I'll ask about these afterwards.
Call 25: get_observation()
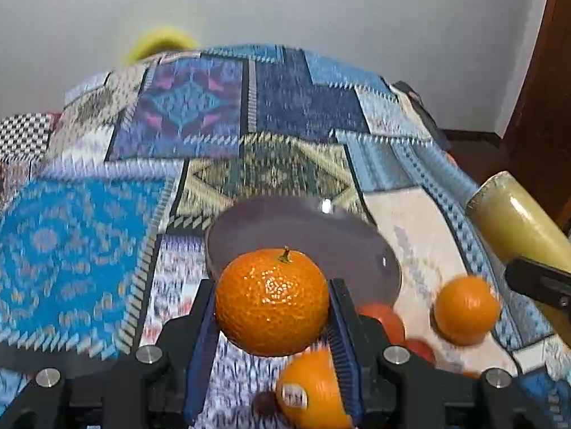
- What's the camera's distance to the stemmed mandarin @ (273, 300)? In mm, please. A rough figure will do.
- ~99 millimeters.
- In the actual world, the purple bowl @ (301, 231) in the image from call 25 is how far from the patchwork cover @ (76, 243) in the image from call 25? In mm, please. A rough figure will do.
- ~241 millimeters.
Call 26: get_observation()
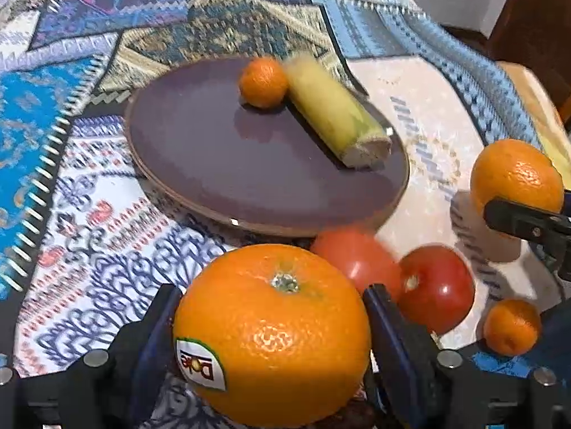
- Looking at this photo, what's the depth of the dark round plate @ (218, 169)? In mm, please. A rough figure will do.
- ~210 millimeters.
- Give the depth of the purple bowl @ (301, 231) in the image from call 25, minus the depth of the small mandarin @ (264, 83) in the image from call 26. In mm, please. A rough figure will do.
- 130 millimeters.
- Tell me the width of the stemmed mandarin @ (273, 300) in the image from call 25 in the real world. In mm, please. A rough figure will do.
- ~35 millimeters.
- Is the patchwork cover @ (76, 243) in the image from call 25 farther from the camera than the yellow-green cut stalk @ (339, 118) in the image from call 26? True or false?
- True.
